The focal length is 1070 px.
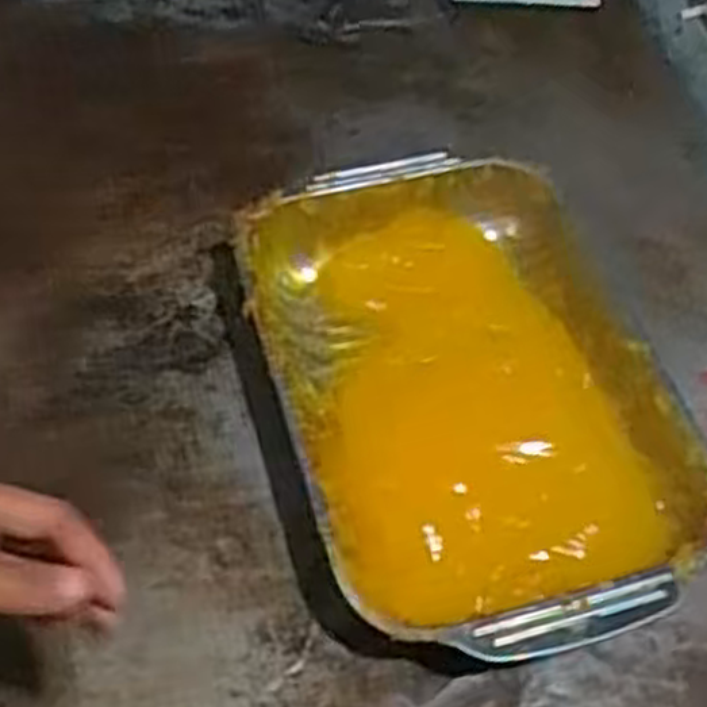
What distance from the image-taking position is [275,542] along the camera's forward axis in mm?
750

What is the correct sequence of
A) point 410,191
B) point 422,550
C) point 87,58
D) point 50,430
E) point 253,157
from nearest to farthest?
point 422,550, point 50,430, point 410,191, point 253,157, point 87,58

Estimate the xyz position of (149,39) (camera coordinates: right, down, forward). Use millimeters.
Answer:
(-210, -324, 1126)

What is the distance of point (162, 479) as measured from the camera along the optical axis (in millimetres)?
777

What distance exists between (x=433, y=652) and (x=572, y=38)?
0.643 metres

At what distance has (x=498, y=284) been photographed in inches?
32.48

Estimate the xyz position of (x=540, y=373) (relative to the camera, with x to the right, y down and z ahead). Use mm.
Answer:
(135, 15, 770)

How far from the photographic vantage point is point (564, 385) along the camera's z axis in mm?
764

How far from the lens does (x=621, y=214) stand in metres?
0.954

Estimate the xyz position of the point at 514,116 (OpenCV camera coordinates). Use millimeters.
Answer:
(151, -222, 1009)

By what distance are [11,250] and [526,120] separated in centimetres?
47.9

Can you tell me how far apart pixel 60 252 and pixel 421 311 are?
31.9cm

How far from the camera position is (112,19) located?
113.3cm

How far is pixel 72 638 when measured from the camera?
70.4cm

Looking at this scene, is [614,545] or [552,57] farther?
[552,57]

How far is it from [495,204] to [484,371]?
0.179 meters

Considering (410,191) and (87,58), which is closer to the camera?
(410,191)

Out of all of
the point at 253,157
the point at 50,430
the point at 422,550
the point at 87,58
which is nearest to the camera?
the point at 422,550

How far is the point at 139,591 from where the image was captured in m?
0.730

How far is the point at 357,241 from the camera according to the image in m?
0.881

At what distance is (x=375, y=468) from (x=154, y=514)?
159 millimetres

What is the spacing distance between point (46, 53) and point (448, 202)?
0.530 m

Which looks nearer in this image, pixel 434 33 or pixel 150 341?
pixel 150 341
